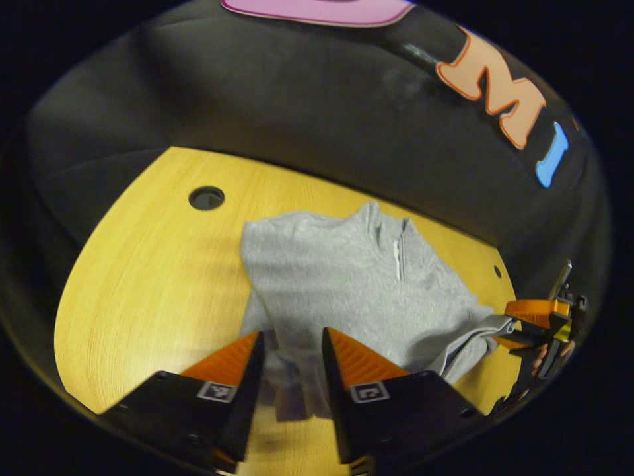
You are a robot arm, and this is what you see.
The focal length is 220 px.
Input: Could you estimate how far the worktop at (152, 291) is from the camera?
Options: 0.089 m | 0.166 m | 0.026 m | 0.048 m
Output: 0.166 m
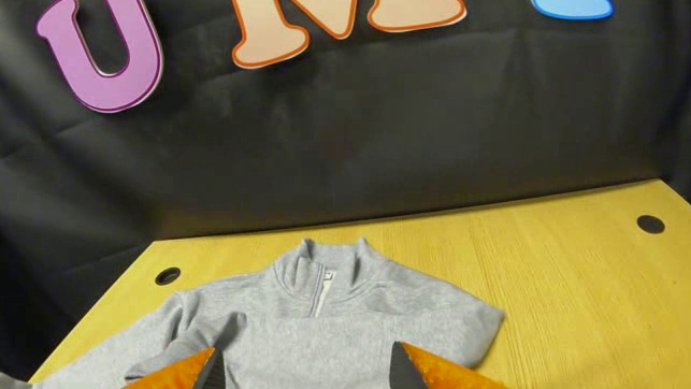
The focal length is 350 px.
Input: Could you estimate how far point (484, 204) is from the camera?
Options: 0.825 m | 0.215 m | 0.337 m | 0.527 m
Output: 0.527 m
